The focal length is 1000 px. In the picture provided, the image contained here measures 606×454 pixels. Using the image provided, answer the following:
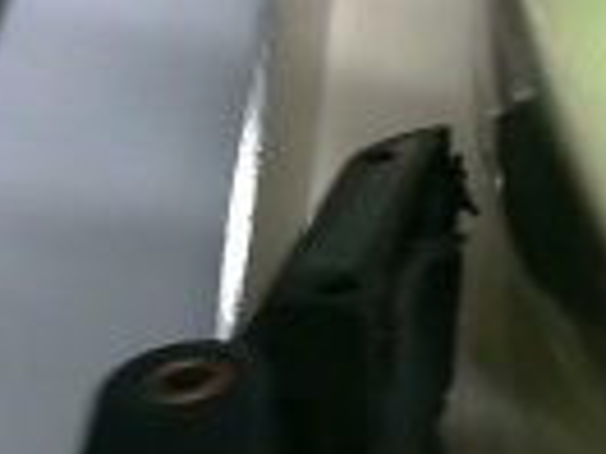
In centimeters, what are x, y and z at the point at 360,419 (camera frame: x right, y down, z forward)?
(0.4, 1.4, 7.2)

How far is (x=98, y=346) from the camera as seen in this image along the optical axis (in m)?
0.121

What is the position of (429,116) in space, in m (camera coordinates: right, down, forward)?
(0.017, -0.015, 0.136)

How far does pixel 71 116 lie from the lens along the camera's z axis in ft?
0.431

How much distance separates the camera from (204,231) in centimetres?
12.8

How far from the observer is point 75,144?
0.427 feet

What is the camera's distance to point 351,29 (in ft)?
0.457

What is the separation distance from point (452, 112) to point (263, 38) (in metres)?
0.033

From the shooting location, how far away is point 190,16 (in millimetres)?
139

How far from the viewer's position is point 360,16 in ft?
0.461

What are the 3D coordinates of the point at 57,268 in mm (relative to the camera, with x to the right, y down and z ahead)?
(-26, 4, 124)

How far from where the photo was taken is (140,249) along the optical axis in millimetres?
126

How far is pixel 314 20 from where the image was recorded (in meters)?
0.132
